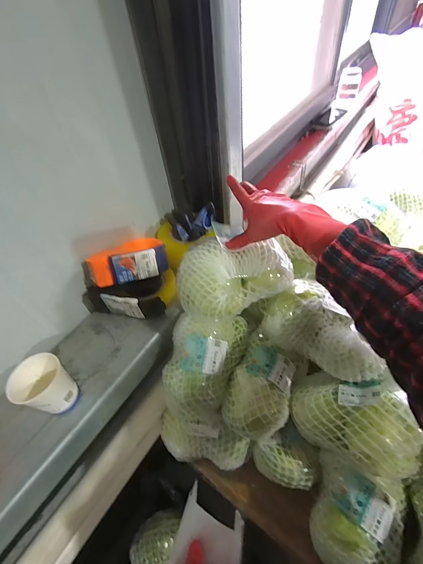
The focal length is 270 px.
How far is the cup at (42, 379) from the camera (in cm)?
42.4
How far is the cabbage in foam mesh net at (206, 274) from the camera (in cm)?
45.2
